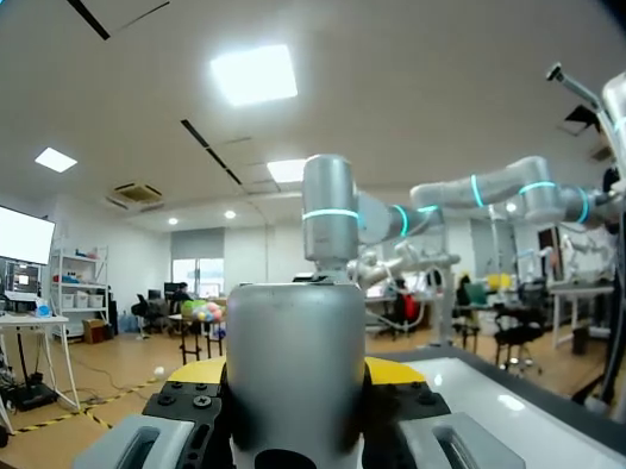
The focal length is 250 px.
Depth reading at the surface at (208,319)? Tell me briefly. That's 1.93 m.
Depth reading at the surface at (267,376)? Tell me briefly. That's 0.07 m.
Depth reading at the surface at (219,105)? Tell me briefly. That's 2.01 m.
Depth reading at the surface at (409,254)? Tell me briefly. That's 1.62 m.
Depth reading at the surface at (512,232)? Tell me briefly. That's 4.01 m.
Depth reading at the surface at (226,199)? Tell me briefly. That's 4.18 m.
